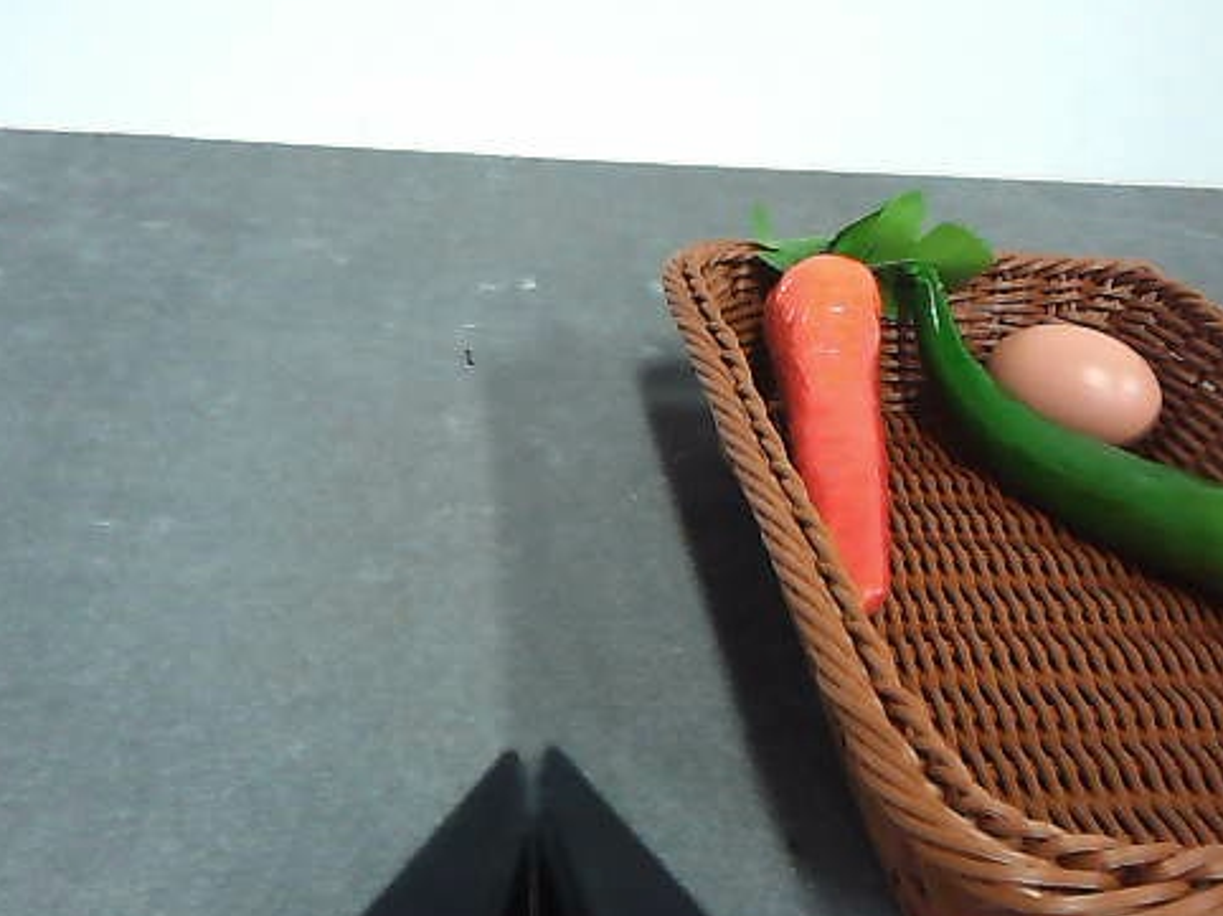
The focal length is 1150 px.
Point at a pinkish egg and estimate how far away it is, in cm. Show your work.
Location: (1074, 384)
Opposite edges: (1004, 340), (1158, 417)
Size in pixels = sqrt((1158 - 1004)^2 + (417 - 340)^2) = 172 px
Physical size ≈ 5.7 cm
Distance from the camera = focal length * physical size / size in pixels = 1150 * 5.7 / 172 = 38.1 cm
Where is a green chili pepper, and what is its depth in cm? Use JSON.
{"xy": [1087, 475], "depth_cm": 36.1}
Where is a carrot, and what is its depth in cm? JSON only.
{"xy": [830, 417], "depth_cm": 35.1}
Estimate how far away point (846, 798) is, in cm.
28.8
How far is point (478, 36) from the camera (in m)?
0.69
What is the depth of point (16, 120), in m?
0.70
